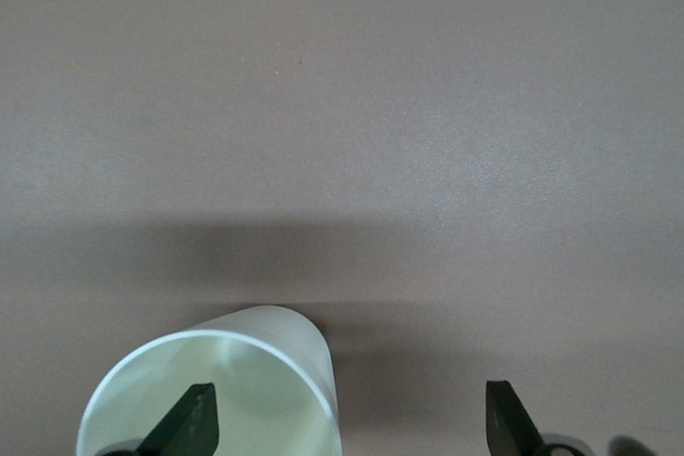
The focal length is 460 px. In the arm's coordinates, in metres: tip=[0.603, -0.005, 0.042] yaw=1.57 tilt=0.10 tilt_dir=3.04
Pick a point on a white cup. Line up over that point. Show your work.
White cup: at (277, 435)
Spot straight below the gripper: (350, 388)
Gap right in the image: about -0.037 m
Gap up in the image: about -0.039 m
Image right, in the arm's axes = (cos(yaw), sin(yaw)) = (cos(1.57), sin(1.57)) = (0.001, 1.000)
Image up, in the arm's axes = (-sin(yaw), cos(yaw)) = (-1.000, 0.001)
Move = gap right * image right + gap up * image up = -0.037 * (0.001, 1.000) + (-0.039) * (-1.000, 0.001) = (0.039, -0.037) m
Goal = tip + move = (0.603, -0.005) + (0.039, -0.037) = (0.642, -0.042) m
Distance to move = sqrt(0.039^2 + (-0.037)^2) = 0.054 m
Lined up to begin with (within 0.02 m)? 0.054 >= 0.02, so no
